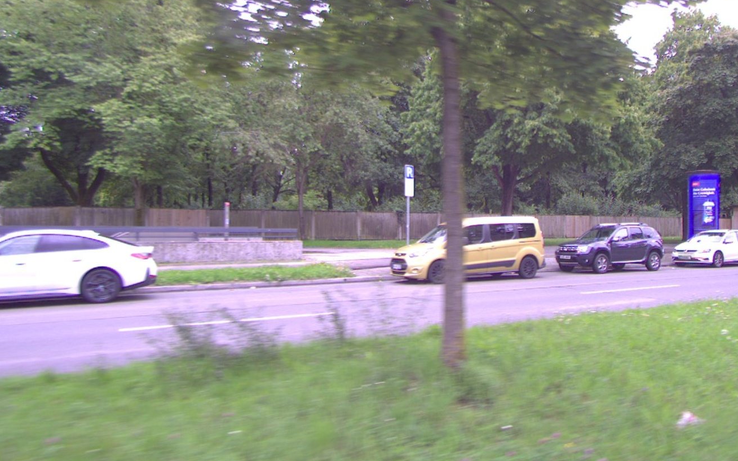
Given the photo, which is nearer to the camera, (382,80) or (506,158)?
(382,80)

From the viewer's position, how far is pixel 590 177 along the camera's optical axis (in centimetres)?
6748

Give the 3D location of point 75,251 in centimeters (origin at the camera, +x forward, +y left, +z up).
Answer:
(1187, 577, -38)

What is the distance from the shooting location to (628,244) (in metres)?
18.4

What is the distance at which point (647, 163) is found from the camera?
32628 mm

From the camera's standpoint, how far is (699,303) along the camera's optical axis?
778 centimetres

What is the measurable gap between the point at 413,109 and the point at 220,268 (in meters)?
13.8

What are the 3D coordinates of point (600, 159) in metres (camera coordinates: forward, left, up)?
(24.33, -10.62, 3.15)

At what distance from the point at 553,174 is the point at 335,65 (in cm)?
6654

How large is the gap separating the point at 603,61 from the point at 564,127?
2143cm

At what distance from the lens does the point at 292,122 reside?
2621cm

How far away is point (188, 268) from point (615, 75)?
43.0 ft

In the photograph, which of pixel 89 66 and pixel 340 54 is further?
pixel 89 66

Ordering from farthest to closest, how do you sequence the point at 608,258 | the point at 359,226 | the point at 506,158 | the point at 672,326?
the point at 359,226 → the point at 506,158 → the point at 608,258 → the point at 672,326

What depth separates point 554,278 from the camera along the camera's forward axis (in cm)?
1418

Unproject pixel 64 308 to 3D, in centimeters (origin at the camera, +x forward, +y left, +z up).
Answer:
(1007, 506, -125)

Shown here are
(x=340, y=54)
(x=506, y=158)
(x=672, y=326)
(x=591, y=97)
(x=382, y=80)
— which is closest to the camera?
(x=340, y=54)

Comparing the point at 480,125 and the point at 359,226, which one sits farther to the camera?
the point at 359,226

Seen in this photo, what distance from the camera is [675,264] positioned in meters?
19.1

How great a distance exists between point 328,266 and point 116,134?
52.2ft

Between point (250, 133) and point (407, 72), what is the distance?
2046cm

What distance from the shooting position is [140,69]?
2348 centimetres

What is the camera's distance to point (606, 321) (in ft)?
20.4
